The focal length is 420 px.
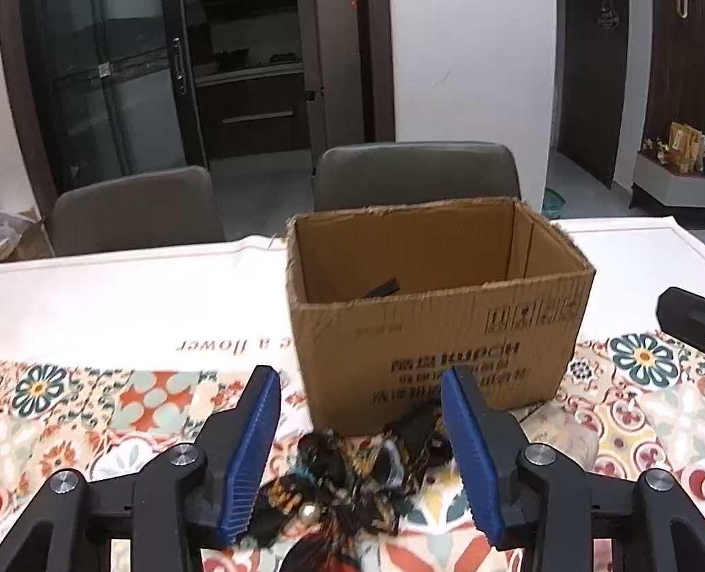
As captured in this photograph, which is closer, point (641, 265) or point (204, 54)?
point (641, 265)

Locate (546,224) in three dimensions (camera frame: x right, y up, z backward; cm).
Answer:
(17.7, 5.5, -35.3)

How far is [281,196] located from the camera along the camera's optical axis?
8.737 feet

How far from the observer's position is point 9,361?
44.8 centimetres

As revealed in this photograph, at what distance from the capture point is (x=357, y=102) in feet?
4.843

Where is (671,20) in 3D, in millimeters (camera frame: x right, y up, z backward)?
(1913, 1576, -1581)

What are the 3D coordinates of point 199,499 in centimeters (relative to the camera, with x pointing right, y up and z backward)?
(-3.1, -4.3, -7.3)

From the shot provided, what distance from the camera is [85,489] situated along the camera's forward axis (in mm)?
66

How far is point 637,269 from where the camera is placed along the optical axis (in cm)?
53.3

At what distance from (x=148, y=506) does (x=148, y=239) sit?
740 mm

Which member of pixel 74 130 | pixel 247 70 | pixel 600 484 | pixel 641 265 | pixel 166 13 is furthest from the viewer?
pixel 247 70

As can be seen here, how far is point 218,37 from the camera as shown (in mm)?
3049

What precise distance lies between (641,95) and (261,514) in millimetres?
2900

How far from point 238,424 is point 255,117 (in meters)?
3.424

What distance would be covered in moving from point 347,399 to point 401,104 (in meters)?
1.236

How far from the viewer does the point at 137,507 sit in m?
0.064

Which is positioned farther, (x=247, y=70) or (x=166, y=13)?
(x=247, y=70)

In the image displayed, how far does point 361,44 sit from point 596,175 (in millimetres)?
2330

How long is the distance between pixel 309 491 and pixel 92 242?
0.667 metres

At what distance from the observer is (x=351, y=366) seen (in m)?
0.300

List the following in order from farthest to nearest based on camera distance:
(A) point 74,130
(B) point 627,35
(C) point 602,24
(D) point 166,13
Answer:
(C) point 602,24 > (B) point 627,35 > (A) point 74,130 > (D) point 166,13

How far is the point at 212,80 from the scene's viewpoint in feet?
9.648

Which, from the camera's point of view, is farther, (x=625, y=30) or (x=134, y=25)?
(x=625, y=30)
